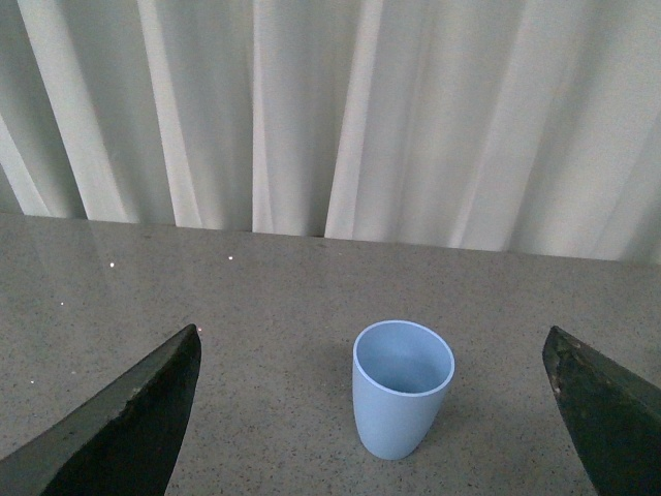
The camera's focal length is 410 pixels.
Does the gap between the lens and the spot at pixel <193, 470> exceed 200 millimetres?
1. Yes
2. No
1. Yes
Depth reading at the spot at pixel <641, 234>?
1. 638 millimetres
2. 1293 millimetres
1. 638 millimetres
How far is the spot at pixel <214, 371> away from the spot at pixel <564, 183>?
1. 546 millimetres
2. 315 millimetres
1. 546 millimetres
